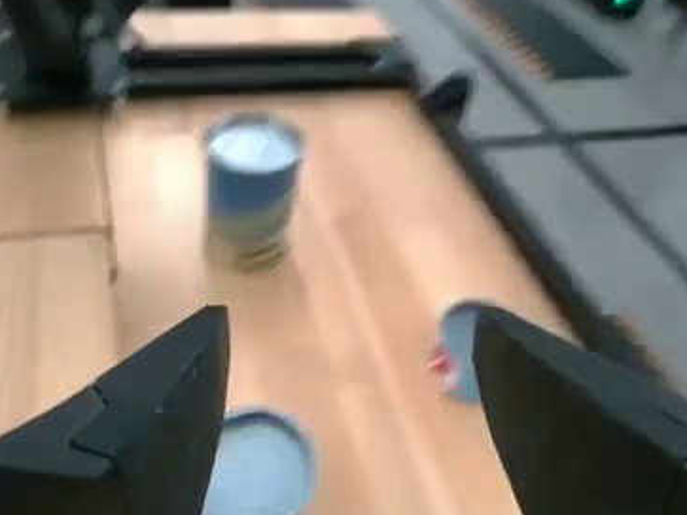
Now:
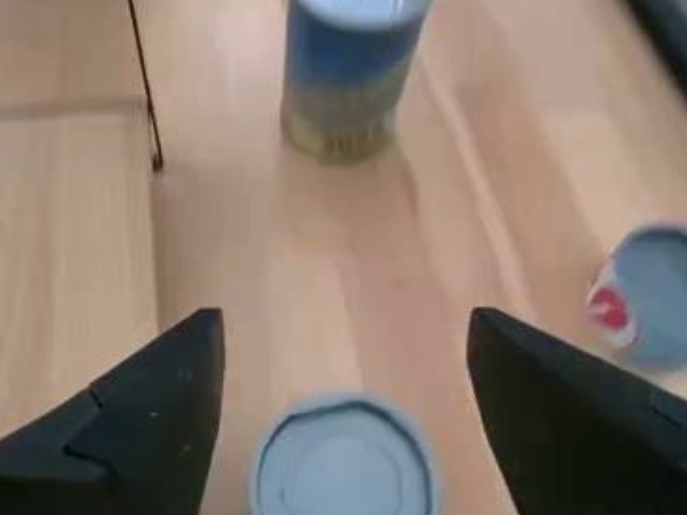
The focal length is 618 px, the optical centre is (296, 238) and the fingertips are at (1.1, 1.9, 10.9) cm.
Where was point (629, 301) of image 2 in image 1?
[452, 354]
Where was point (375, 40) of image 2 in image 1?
[268, 181]
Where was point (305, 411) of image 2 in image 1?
[229, 419]
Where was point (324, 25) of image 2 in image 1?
[232, 173]
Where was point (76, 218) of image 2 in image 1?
[57, 308]
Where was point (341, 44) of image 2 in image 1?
[245, 184]
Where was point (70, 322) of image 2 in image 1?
[54, 379]
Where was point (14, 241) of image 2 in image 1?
[10, 325]
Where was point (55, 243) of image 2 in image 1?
[41, 325]
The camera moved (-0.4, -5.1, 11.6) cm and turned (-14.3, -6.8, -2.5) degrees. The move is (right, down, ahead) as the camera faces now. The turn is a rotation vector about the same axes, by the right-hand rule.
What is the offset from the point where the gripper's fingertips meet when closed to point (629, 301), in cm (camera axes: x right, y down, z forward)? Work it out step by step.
Match in image 1: (452, 354)
Lens distortion: small
With the camera's turn undone = (452, 354) rotated by (14.3, 6.8, 2.5) degrees = (528, 208)
Shift in x = 528 - 629 = -101 px
Pixels from centre = 528 - 296 = 232 px
Depth = (focal length * move right - pixels from centre * move ahead) / shift = (618 * (-0.4) - 232 * 11.6) / (-101) = (-247.2 - 2691.2) / (-101) = -2938.4 / (-101) = 29.1 cm
Right of the camera = (x - centre x) * depth / focal length = (629 - 296) * 29.1 / 618 = 15.7 cm
Down from the camera = (y - centre y) * depth / focal length = (301 - 238) * 29.1 / 618 = 3.0 cm
From the fingertips = (right, down, depth) - fingertips = (15.7, 3.0, 29.1) - (1.1, 1.9, 10.9) = (14.6, 1.1, 18.2) cm
Between the fingers? no
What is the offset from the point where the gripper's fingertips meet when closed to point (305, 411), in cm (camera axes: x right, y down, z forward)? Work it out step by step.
Match in image 1: (229, 419)
Lens distortion: small
With the camera's turn undone = (229, 419) rotated by (14.3, 6.8, 2.5) degrees = (300, 258)
Shift in y = 258 - 411 = -153 px
Pixels from centre = 258 - 238 = 20 px
Depth = (focal length * move down - pixels from centre * move ahead) / shift = (618 * (-5.1) - 20 * 11.6) / (-153) = (-3151.8 - 232) / (-153) = -3383.8 / (-153) = 22.1 cm
Right of the camera = (x - centre x) * depth / focal length = (305 - 296) * 22.1 / 618 = 0.3 cm
Down from the camera = (y - centre y) * depth / focal length = (411 - 238) * 22.1 / 618 = 6.2 cm
From the fingertips = (right, down, depth) - fingertips = (0.3, 6.2, 22.1) - (1.1, 1.9, 10.9) = (-0.8, 4.3, 11.2) cm
Between the fingers? no
